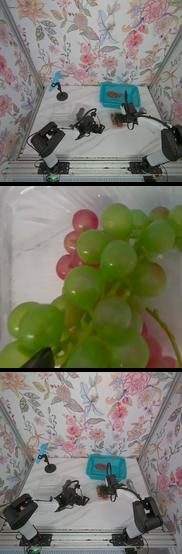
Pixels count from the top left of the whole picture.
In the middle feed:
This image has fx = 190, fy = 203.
<question>What's the z-distance of pixel (104, 188) from the camera? Round it.</question>
<answer>The camera is 15 centimetres from pixel (104, 188).</answer>
<question>Tell me the distance from the camera to pixel (27, 346). Round it.</question>
<answer>Pixel (27, 346) sits about 9 centimetres away.</answer>
<question>If I'm looking through this camera, how far away is pixel (3, 358)? Round it.</question>
<answer>9 centimetres, roughly.</answer>
<question>What's the depth of pixel (179, 230) in this frame? Round it.</question>
<answer>Roughly 10 centimetres.</answer>
<question>Along the viewing direction, how far away is pixel (125, 235)? Round it.</question>
<answer>Close to 10 centimetres.</answer>
<question>Work out how far pixel (116, 232) is from pixel (27, 346). Round it.</question>
<answer>Close to 6 centimetres.</answer>
<question>the depth at pixel (110, 281)? Round it.</question>
<answer>10 centimetres, roughly.</answer>
